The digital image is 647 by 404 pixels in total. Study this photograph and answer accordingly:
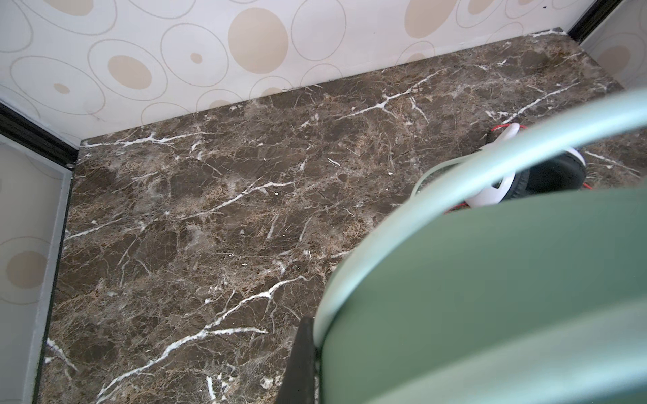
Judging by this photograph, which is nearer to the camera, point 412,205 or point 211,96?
point 412,205

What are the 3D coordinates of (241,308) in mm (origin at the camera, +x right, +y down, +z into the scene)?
(-116, 146, 332)

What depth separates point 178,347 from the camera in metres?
0.32

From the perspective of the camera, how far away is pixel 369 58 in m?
0.49

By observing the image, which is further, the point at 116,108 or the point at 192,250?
the point at 116,108

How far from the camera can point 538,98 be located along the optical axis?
0.47 metres

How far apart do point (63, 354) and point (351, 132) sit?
54.9 cm

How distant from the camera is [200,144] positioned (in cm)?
44.2

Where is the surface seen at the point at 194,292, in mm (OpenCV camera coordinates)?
(-190, 128, 342)

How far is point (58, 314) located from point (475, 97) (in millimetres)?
807

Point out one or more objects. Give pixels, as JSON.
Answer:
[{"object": "white-and-black headphones", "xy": [490, 195]}]

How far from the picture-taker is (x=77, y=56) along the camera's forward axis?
0.35 m

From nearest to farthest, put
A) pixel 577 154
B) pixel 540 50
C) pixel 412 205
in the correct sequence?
1. pixel 412 205
2. pixel 577 154
3. pixel 540 50

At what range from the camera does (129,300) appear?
13.38 inches

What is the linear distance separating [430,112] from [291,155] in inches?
11.52

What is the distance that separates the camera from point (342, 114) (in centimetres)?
46.1

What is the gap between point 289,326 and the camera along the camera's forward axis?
32.1 cm

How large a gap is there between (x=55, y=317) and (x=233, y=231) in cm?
27.5
